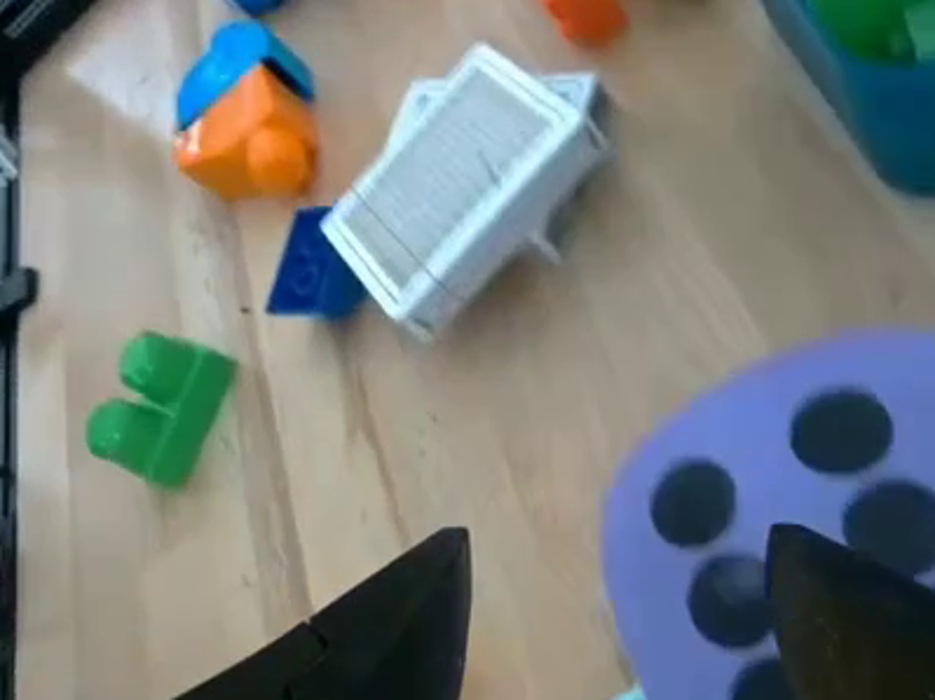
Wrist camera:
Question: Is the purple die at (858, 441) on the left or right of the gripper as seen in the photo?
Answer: right

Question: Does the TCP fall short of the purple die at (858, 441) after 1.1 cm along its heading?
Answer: Yes.

